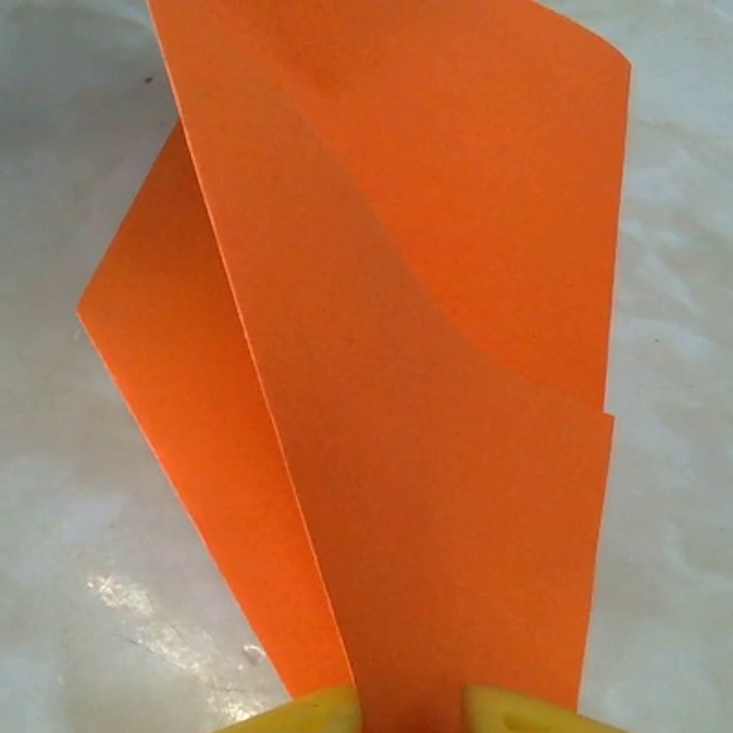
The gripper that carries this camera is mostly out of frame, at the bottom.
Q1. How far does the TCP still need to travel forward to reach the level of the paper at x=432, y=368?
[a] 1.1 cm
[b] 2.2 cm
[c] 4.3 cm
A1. c

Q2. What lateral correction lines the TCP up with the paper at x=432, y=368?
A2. 0.3 cm to the right

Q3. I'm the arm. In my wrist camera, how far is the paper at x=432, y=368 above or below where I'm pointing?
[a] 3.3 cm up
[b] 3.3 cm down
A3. a

